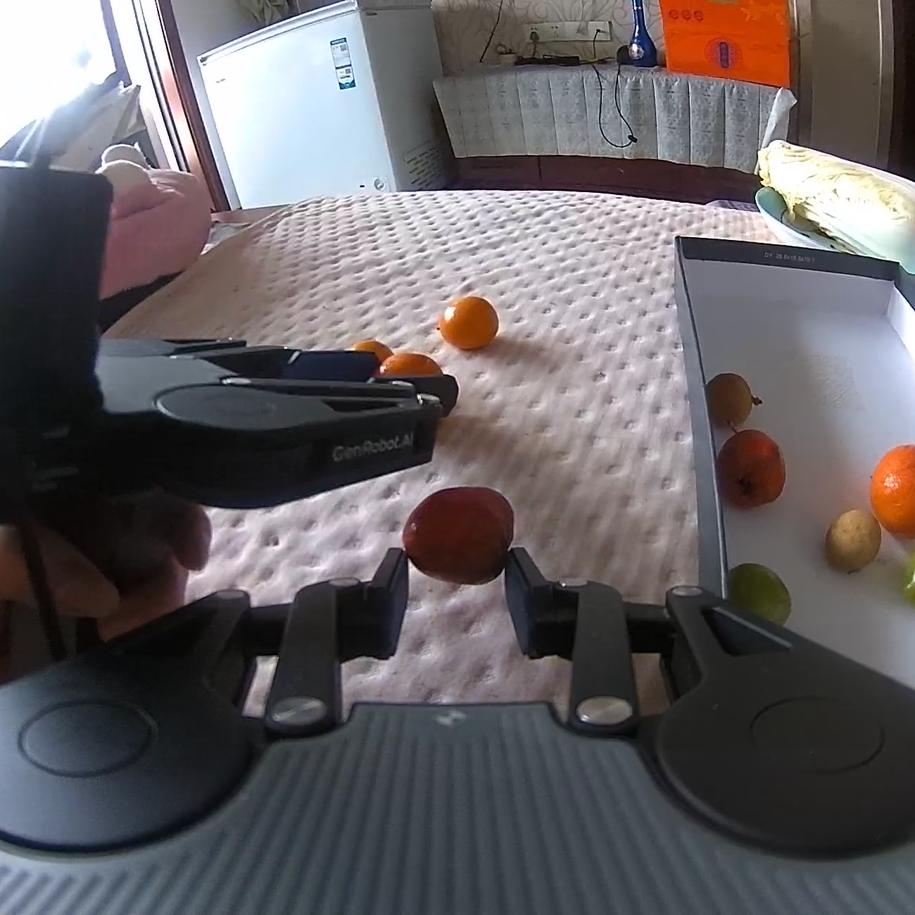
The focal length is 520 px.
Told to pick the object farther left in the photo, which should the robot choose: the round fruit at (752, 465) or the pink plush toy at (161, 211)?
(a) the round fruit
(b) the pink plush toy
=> (b)
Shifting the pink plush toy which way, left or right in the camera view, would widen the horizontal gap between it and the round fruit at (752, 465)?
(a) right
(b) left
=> (b)
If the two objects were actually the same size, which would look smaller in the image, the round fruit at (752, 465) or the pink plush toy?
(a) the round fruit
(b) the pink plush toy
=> (b)
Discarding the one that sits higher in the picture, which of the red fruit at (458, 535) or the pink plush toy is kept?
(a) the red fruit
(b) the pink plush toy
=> (a)
